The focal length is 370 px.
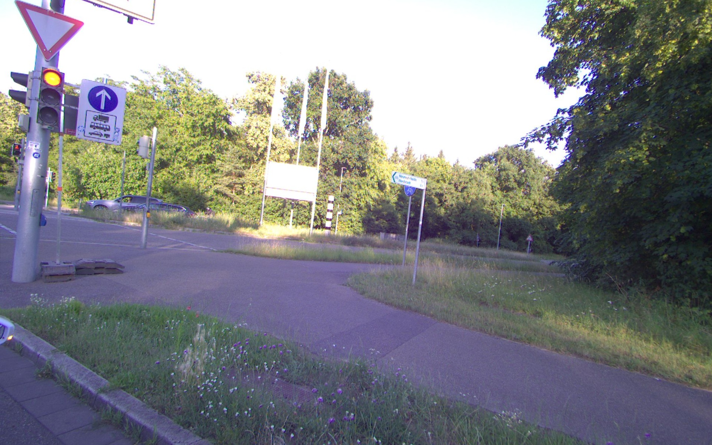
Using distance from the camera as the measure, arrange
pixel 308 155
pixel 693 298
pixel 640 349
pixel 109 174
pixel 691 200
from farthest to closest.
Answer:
pixel 308 155
pixel 109 174
pixel 693 298
pixel 691 200
pixel 640 349

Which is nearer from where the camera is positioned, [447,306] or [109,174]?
[447,306]

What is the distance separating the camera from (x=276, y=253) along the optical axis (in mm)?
12690

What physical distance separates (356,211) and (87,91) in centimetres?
4997

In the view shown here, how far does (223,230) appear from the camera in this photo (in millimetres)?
20502

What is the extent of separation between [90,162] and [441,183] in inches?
2276

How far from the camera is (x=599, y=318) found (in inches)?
281

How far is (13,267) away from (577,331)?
985 centimetres

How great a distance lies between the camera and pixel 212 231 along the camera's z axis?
19.9 metres

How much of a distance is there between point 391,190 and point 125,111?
56.2 m

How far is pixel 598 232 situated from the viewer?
9.68m

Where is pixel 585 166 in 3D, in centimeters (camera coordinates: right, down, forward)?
(554, -154, 890)

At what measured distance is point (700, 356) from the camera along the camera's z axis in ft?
17.6

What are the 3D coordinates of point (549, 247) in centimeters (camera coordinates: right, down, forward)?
(4109, 313, 7842)

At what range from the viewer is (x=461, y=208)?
6358 cm

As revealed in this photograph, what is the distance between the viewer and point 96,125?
5.83 metres

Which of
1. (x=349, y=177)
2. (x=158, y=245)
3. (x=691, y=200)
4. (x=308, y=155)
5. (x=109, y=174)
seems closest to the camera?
(x=691, y=200)

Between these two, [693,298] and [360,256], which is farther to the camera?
[360,256]

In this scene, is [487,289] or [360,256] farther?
[360,256]

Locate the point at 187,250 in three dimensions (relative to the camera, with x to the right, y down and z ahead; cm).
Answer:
(-569, 60, 1227)

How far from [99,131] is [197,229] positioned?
14607 mm

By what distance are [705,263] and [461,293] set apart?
15.5 feet

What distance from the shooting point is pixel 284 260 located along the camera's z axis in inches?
484
